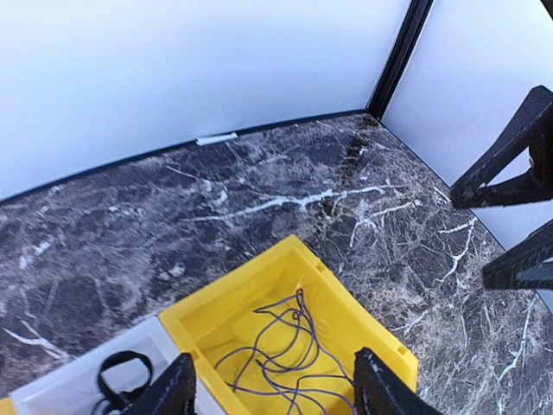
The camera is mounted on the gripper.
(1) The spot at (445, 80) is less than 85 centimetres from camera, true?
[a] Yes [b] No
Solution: a
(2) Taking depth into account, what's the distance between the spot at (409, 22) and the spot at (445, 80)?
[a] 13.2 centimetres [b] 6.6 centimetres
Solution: a
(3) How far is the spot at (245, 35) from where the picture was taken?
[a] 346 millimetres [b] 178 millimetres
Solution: a
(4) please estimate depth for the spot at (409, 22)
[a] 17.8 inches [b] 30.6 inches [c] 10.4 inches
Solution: a
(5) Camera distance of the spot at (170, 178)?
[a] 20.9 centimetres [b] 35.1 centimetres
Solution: b
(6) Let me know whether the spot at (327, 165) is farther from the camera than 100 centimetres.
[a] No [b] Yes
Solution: a
